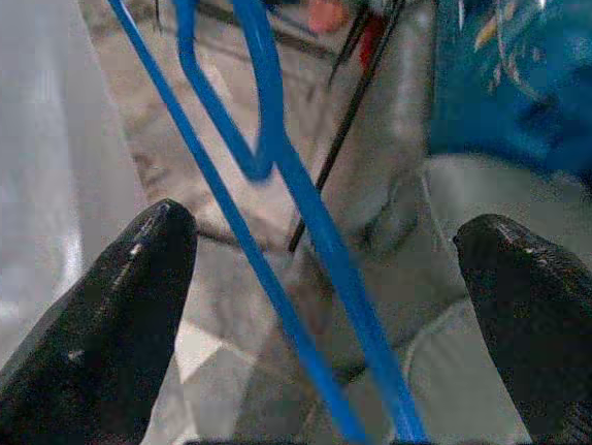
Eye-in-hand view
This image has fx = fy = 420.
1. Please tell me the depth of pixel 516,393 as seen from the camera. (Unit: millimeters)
81
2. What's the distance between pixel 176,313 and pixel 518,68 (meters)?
0.436
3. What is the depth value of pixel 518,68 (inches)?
16.0
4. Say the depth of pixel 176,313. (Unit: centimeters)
8.9
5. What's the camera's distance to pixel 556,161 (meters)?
0.448
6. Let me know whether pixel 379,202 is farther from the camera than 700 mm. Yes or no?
No
